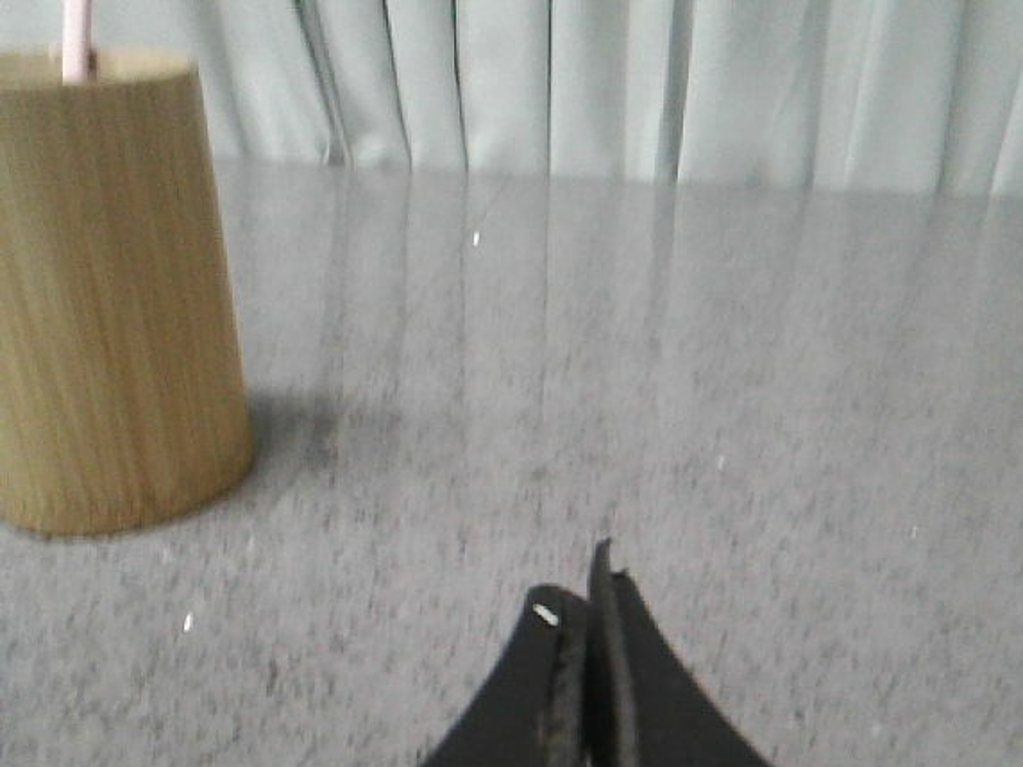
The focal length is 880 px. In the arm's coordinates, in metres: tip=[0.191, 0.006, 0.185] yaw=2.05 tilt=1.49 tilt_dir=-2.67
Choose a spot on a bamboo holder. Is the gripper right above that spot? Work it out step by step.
Bamboo holder: pixel (126, 424)
Where the gripper would land: below the image
Error right in the image: about -0.133 m
Error up in the image: about 0.141 m
Image right, in the arm's axes = (cos(yaw), sin(yaw)) = (cos(2.05), sin(2.05)) = (-0.461, 0.887)
Image up, in the arm's axes = (-sin(yaw), cos(yaw)) = (-0.887, -0.461)
Move = error right * image right + error up * image up = -0.133 * (-0.461, 0.887) + 0.141 * (-0.887, -0.461) = (-0.064, -0.183) m
Target = tip + move = (0.191, 0.006) + (-0.064, -0.183) = (0.127, -0.177) m
Distance to move = sqrt((-0.064)^2 + (-0.183)^2) = 0.194 m
Lined up (within 0.02 m)? 0.194 >= 0.02, so no
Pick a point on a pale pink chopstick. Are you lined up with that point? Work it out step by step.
Pale pink chopstick: pixel (81, 54)
Where the gripper would land: below the image
Error right in the image: about -0.148 m
Error up in the image: about 0.193 m
Image right, in the arm's axes = (cos(yaw), sin(yaw)) = (cos(2.05), sin(2.05)) = (-0.461, 0.887)
Image up, in the arm's axes = (-sin(yaw), cos(yaw)) = (-0.887, -0.461)
Move = error right * image right + error up * image up = -0.148 * (-0.461, 0.887) + 0.193 * (-0.887, -0.461) = (-0.103, -0.220) m
Target = tip + move = (0.191, 0.006) + (-0.103, -0.220) = (0.088, -0.214) m
Distance to move = sqrt((-0.103)^2 + (-0.220)^2) = 0.243 m
Lined up (within 0.02 m)? 0.243 >= 0.02, so no
